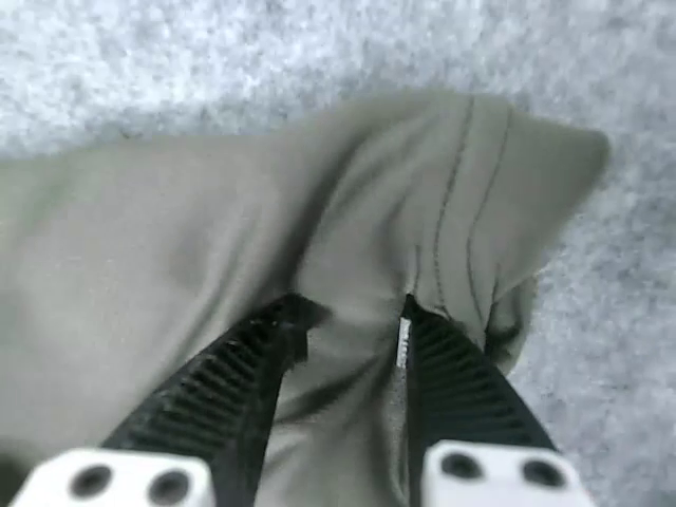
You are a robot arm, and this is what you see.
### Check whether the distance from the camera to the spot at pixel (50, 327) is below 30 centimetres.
Yes.

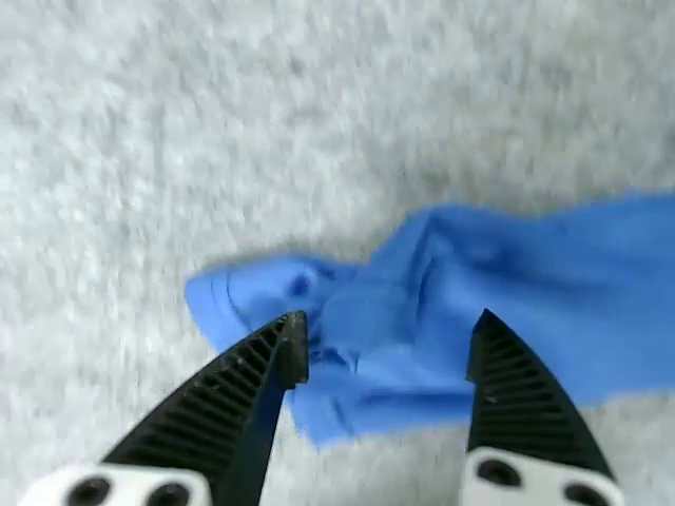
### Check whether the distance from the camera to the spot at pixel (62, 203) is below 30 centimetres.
Yes.

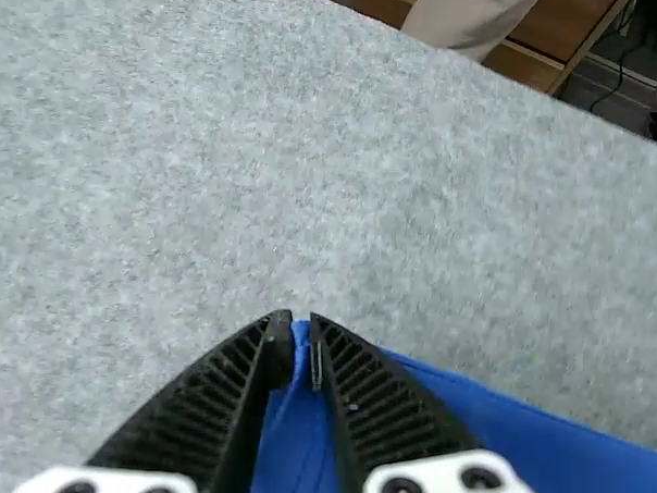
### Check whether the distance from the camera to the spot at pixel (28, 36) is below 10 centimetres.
No.

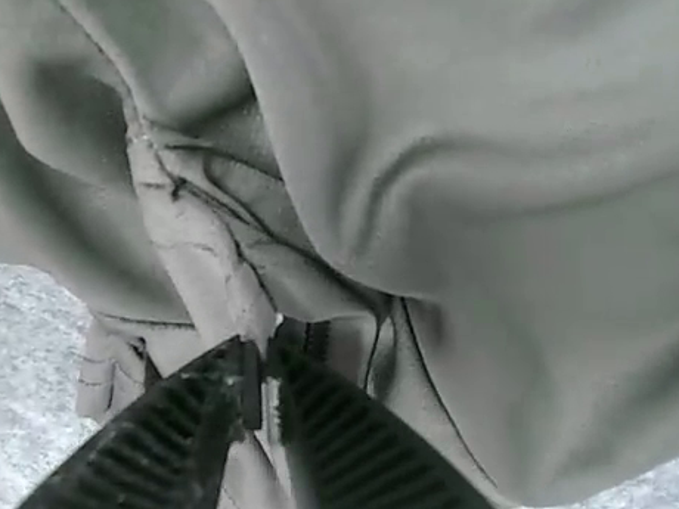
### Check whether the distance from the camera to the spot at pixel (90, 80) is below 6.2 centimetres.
No.

